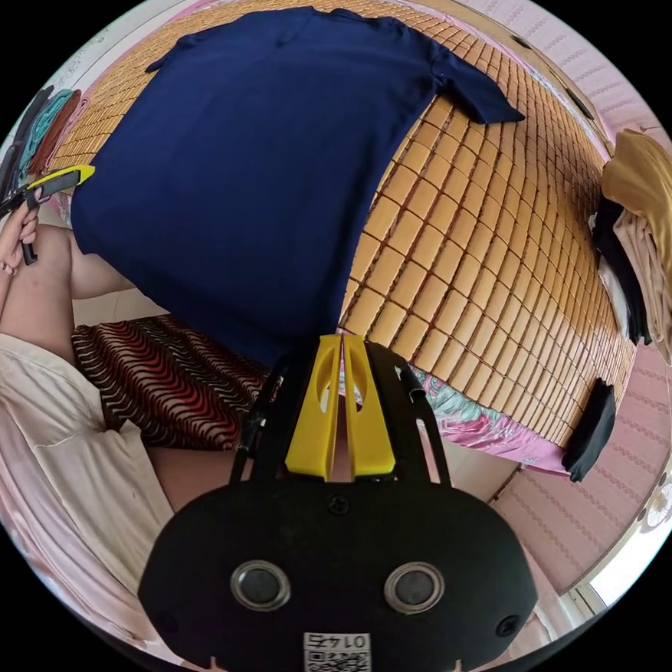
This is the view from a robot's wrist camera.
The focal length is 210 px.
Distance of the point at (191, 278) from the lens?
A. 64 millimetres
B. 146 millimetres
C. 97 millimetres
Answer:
B
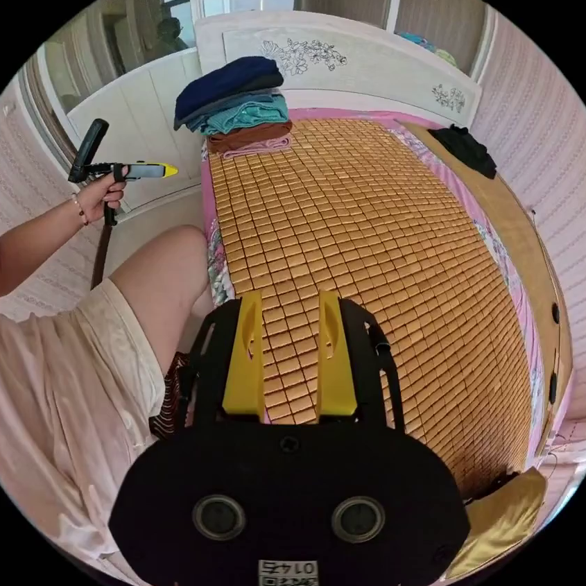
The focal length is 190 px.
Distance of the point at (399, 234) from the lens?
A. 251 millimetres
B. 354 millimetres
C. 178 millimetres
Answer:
B
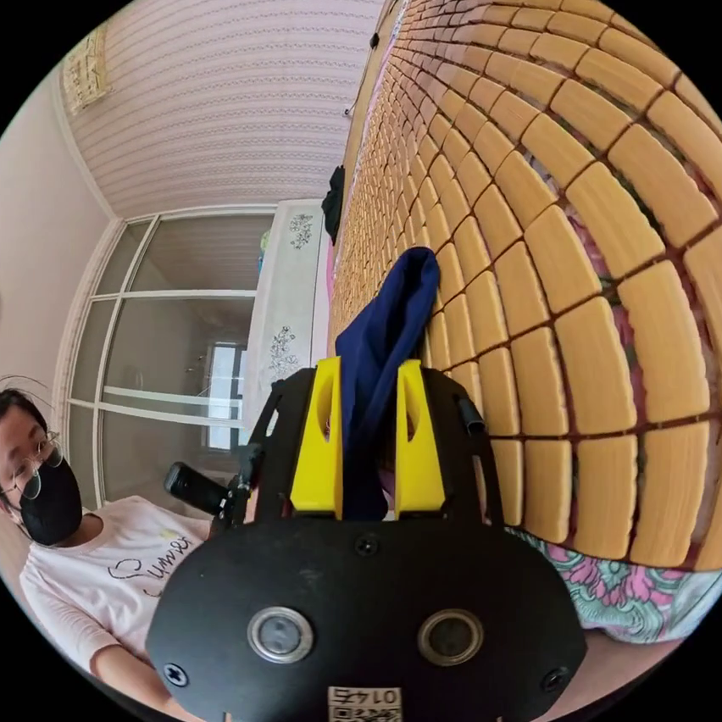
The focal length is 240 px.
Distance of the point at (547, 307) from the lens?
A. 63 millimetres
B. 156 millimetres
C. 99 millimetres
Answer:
A
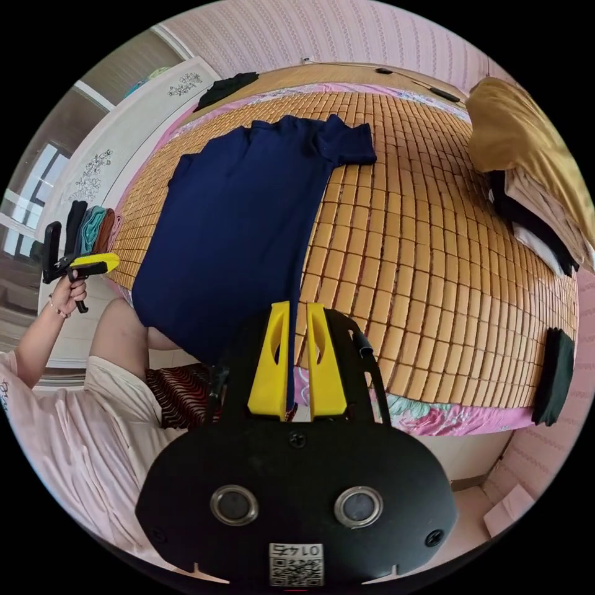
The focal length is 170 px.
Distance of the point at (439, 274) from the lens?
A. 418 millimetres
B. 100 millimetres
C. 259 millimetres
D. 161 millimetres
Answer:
D
